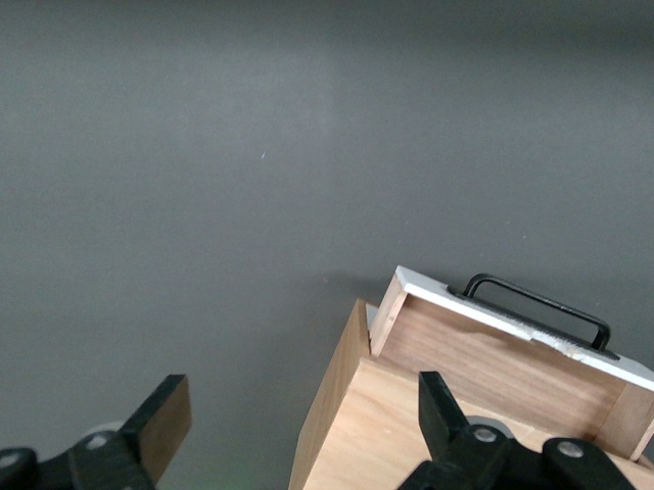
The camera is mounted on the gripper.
**Give the along-axis distance from the fingertip plane to the handle. Answer in cm.**
27.3 centimetres

**Would you need to slide right to line up with the handle? Write 1 for yes and 0 for no.**
1

